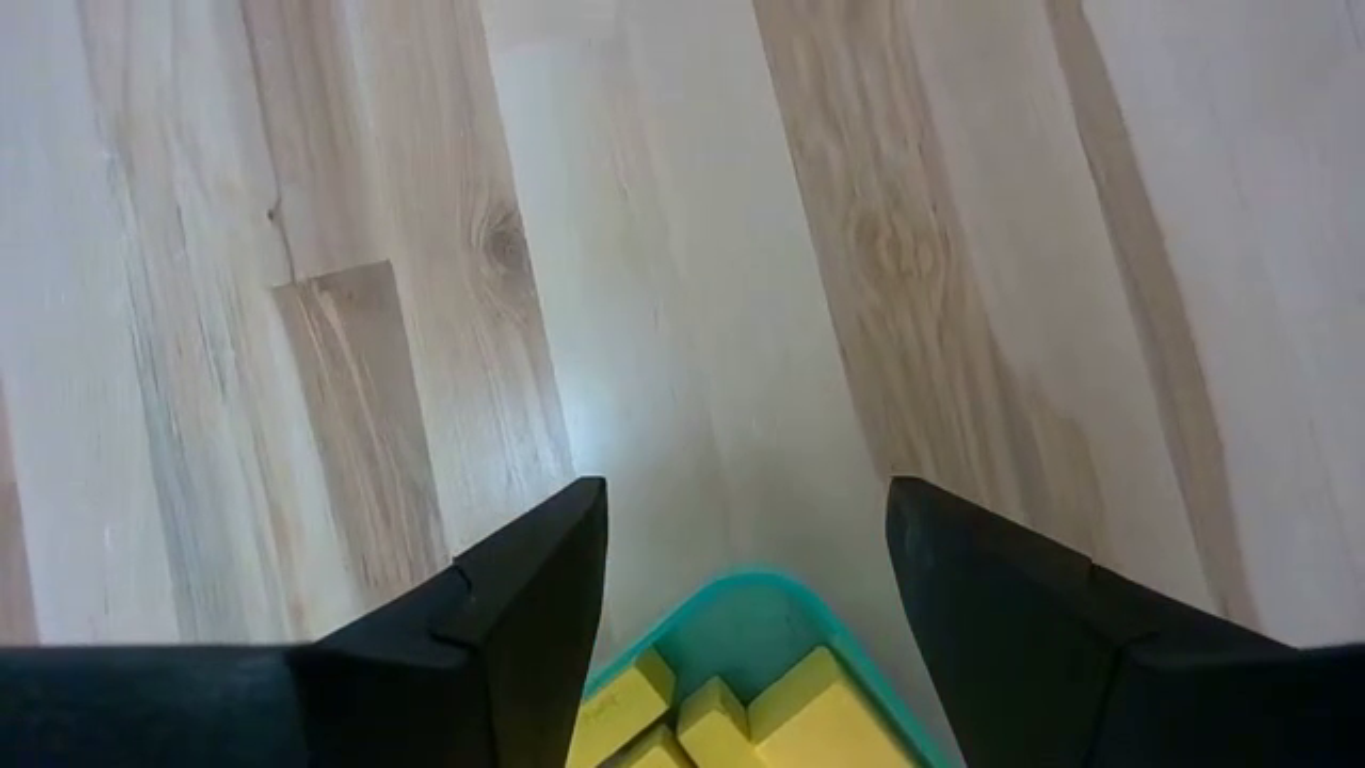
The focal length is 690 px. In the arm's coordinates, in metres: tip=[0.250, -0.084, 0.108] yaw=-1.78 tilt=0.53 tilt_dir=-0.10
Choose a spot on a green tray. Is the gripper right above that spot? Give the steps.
Green tray: pixel (751, 615)
Where the gripper would land: (745, 514)
Error right in the picture ≈ 0.002 m
Error up in the picture ≈ -0.030 m
Picture right, in the arm's axes = (cos(yaw), sin(yaw)) = (cos(-1.78), sin(-1.78)) = (-0.208, -0.978)
Picture up, in the arm's axes = (-sin(yaw), cos(yaw)) = (0.978, -0.208)
Move = error right · picture right + error up · picture up = 0.002 · (-0.208, -0.978) + (-0.030) · (0.978, -0.208) = (-0.030, 0.004) m
Target = tip + move = (0.250, -0.084) + (-0.030, 0.004) = (0.220, -0.080) m
Length of the move = √((-0.030)² + 0.004²) = 0.030 m
Lined up (within 0.02 m)? 0.030 ≥ 0.02, so no
